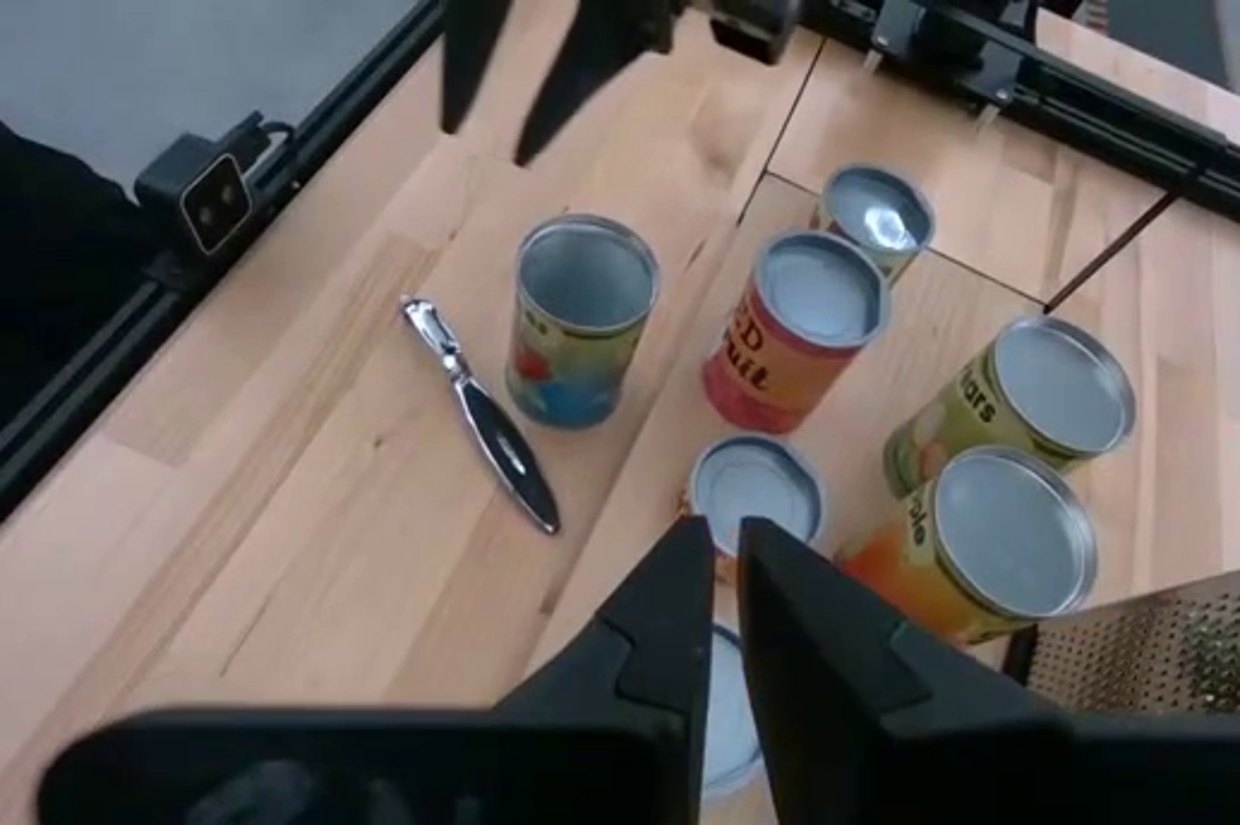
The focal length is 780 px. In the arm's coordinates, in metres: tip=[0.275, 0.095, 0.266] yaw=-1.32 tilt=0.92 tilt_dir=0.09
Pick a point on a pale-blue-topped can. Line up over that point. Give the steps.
Pale-blue-topped can: at (588, 274)
Where the gripper would land: (542, 793)
Error right in the image ~ -0.002 m
Error up in the image ~ 0.205 m
Image right, in the arm's axes = (cos(yaw), sin(yaw)) = (cos(-1.32), sin(-1.32)) = (0.248, -0.969)
Image up, in the arm's axes = (-sin(yaw), cos(yaw)) = (0.969, 0.248)
Move = error right * image right + error up * image up = -0.002 * (0.248, -0.969) + 0.205 * (0.969, 0.248) = (0.198, 0.053) m
New position = tip + move = (0.275, 0.095) + (0.198, 0.053) = (0.473, 0.148) m
Distance to move = sqrt(0.198**2 + 0.053**2) = 0.205 m
Already lined up (within 0.02 m)? 0.205 >= 0.02, so no
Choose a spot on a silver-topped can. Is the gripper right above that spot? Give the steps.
Silver-topped can: at (871, 212)
Where the gripper would land: (542, 793)
Error right in the image ~ 0.147 m
Error up in the image ~ 0.277 m
Image right, in the arm's axes = (cos(yaw), sin(yaw)) = (cos(-1.32), sin(-1.32)) = (0.248, -0.969)
Image up, in the arm's axes = (-sin(yaw), cos(yaw)) = (0.969, 0.248)
Move = error right * image right + error up * image up = 0.147 * (0.248, -0.969) + 0.277 * (0.969, 0.248) = (0.305, -0.074) m
New position = tip + move = (0.275, 0.095) + (0.305, -0.074) = (0.580, 0.021) m
Distance to move = sqrt(0.305**2 + (-0.074)**2) = 0.314 m
Lined up (within 0.02 m)? 0.314 >= 0.02, so no
